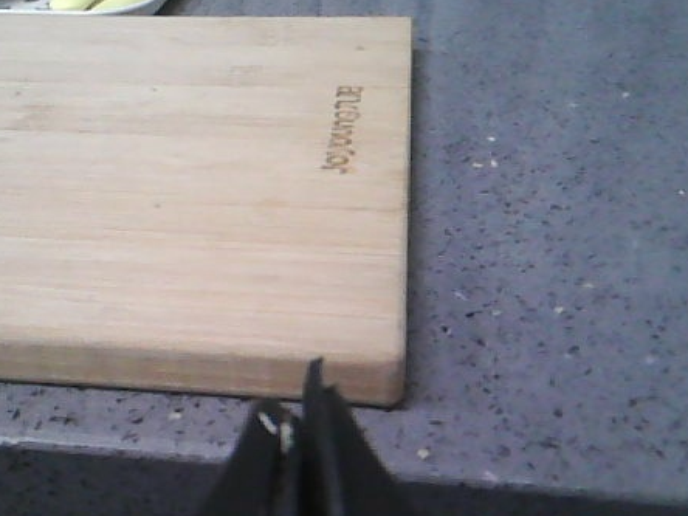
What depth would a depth sensor at the camera report for point (536, 95)? -> 33.8 cm
how far is it point (476, 30) to point (309, 245) -> 23.7 cm
Is the distance from the camera to point (39, 482) greater than the distance to point (577, 219)? Return a boolean. -> false
Distance of point (309, 245) from the lens? -> 21.6 cm
Looking at this photo, is point (476, 30) farther from the camera than point (2, 231)? Return a boolean. -> true
depth of point (563, 488) -> 17.1 cm
How much is the distance from point (577, 219) to point (39, 482)? -> 18.1 cm
